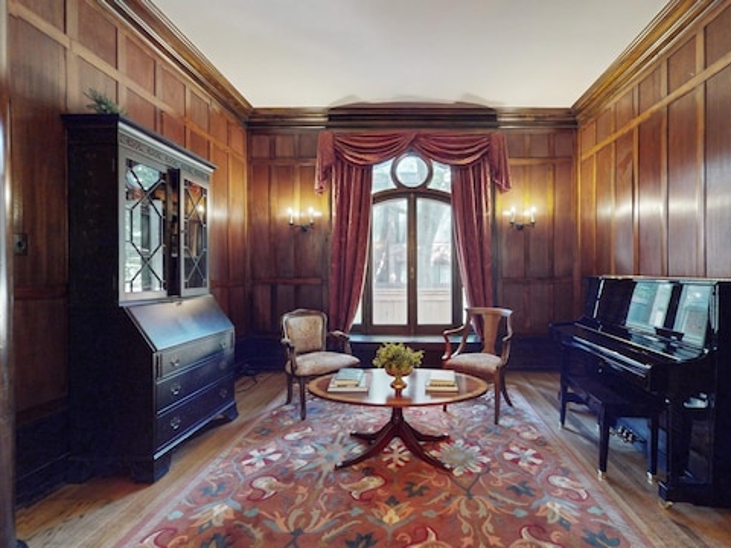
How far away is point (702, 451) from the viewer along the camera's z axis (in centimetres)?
230

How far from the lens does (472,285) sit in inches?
195

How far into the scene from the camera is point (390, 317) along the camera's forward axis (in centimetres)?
541

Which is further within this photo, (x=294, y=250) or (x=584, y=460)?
(x=294, y=250)

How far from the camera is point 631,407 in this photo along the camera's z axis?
228 centimetres

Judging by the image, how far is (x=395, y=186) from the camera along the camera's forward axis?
5332 mm

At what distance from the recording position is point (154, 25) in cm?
352

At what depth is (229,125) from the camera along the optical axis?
506cm

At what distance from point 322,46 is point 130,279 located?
2.56m

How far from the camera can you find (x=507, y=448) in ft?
9.38

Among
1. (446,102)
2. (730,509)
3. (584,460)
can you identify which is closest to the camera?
(730,509)

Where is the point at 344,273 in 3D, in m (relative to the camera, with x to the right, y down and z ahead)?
(-0.23, -0.01, 5.20)

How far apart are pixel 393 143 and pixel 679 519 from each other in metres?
4.49

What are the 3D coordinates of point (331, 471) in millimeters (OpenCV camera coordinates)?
(-207, 1299, 2677)

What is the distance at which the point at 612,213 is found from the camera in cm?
407

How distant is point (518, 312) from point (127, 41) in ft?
15.8

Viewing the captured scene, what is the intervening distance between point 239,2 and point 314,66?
3.30 ft

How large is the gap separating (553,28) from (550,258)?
8.86 feet

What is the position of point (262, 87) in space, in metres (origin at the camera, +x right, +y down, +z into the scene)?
(-1.12, -2.10, 4.67)

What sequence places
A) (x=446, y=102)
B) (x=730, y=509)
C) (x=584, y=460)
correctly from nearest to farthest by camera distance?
(x=730, y=509) < (x=584, y=460) < (x=446, y=102)

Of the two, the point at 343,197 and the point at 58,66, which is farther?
the point at 343,197

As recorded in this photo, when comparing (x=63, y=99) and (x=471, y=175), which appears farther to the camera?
(x=471, y=175)

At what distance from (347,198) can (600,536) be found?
4.28 meters
